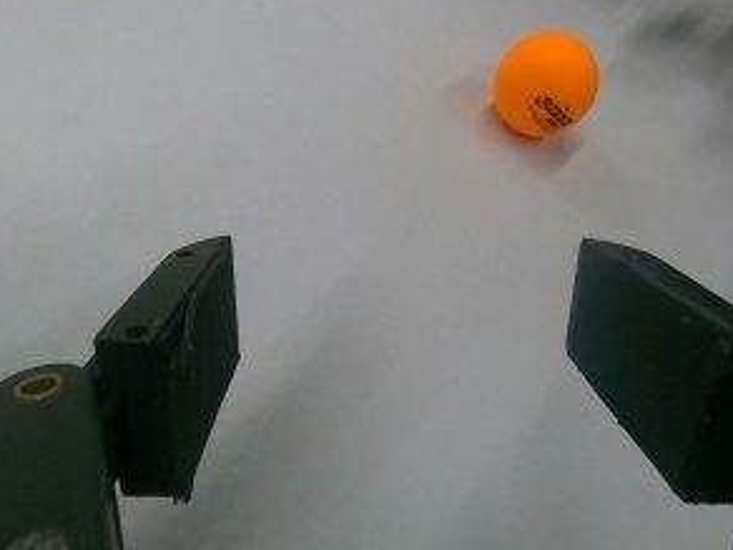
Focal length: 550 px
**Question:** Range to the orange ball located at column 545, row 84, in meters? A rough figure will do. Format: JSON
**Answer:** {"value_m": 0.20}

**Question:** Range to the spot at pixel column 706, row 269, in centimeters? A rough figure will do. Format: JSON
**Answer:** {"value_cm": 22}

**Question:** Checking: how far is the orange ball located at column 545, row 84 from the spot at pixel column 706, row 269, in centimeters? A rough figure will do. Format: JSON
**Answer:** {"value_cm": 10}

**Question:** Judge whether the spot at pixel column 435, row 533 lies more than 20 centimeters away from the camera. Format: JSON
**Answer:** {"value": false}

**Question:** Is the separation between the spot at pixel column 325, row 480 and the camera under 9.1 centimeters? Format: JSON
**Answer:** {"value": false}

